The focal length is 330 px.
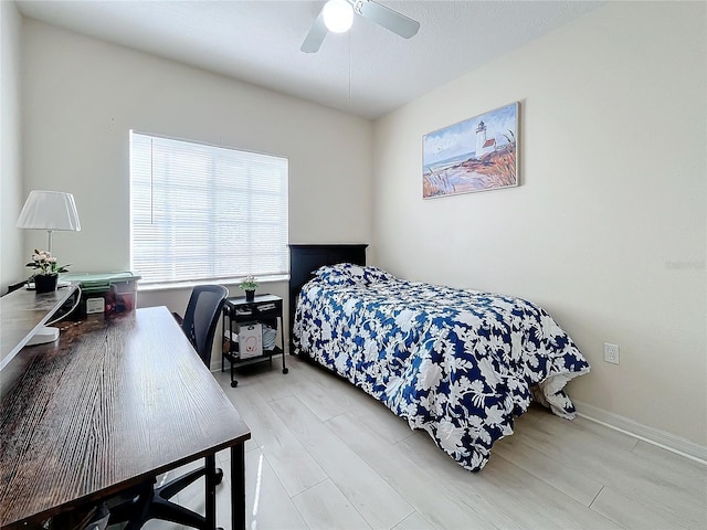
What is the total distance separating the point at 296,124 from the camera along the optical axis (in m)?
3.40

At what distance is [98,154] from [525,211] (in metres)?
3.30

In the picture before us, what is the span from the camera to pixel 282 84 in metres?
3.10

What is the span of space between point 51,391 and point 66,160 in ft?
7.02

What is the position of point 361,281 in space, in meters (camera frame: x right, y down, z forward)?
(0.08, 0.16, 3.34)

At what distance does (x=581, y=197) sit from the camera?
7.40 ft

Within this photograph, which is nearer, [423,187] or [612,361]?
[612,361]

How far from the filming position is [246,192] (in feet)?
10.5

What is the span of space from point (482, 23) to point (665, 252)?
6.19 feet

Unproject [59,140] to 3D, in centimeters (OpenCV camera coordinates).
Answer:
(-209, -88, 230)

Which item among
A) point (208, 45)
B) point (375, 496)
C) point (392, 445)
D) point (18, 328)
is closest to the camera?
point (18, 328)

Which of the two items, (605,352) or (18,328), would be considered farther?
(605,352)

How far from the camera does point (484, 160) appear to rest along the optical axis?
2789 mm

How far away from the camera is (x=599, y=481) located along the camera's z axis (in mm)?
1610

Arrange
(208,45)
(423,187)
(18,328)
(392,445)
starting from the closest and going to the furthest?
(18,328)
(392,445)
(208,45)
(423,187)

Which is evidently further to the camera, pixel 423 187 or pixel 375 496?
pixel 423 187

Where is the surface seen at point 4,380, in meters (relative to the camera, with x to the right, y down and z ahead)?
(-1.07, 0.35, 1.00)

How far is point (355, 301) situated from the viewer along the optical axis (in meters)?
2.60

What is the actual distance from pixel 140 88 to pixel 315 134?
1588 millimetres

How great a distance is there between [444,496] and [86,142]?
323cm

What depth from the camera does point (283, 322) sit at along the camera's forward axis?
330 centimetres

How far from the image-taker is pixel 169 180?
9.12ft

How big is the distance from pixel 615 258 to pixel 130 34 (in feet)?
12.2
